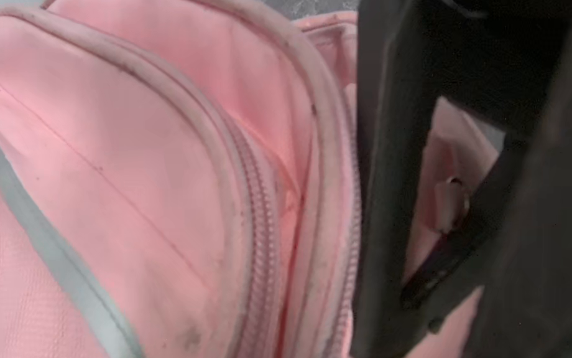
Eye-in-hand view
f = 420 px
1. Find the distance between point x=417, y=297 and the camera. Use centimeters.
9.8cm.
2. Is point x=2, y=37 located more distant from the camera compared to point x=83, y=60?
Yes.
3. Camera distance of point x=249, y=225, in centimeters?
8.3cm.
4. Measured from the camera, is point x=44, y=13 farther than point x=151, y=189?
Yes.
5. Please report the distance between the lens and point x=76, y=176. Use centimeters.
12.7cm.
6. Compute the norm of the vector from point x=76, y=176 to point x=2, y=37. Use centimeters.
8.3cm.
